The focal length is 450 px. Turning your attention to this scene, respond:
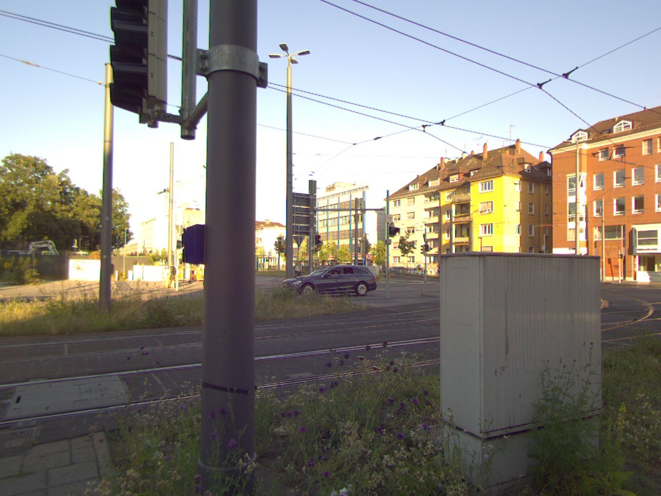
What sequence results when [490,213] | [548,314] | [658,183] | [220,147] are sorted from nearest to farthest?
[220,147] → [548,314] → [658,183] → [490,213]

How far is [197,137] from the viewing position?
222 centimetres

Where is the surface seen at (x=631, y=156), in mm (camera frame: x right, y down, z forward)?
(35604, -10436, 54128)

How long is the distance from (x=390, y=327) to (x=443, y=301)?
7.04 metres

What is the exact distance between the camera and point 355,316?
11.8m

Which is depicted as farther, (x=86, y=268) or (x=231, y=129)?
(x=86, y=268)

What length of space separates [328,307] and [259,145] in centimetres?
1179

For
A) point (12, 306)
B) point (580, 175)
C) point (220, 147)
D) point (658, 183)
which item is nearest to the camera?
point (220, 147)

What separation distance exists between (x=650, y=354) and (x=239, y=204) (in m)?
7.28

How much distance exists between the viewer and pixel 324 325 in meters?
10.2

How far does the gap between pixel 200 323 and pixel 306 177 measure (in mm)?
21393

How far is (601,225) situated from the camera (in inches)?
2326

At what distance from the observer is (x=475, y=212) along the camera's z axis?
234ft

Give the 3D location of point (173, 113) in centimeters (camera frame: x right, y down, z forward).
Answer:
(-115, -94, 324)

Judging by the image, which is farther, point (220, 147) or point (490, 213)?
point (490, 213)

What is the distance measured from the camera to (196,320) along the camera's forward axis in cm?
1053

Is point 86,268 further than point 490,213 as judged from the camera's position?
No

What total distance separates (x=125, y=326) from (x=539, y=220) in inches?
2879

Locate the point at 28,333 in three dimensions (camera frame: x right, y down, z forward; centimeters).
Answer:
(-595, 160, 862)

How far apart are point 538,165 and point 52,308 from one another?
254ft

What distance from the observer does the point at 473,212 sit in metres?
71.8

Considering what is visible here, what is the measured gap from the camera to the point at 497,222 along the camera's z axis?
222 ft

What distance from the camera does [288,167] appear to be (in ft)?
91.1
